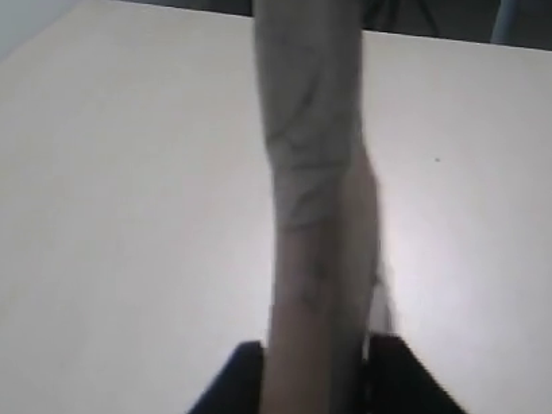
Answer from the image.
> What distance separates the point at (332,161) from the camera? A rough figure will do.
roughly 9 centimetres
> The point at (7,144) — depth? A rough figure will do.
roughly 50 centimetres
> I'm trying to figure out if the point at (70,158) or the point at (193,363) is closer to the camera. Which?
the point at (193,363)
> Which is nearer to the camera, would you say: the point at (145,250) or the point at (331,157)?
the point at (331,157)
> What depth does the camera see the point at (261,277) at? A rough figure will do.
roughly 39 centimetres
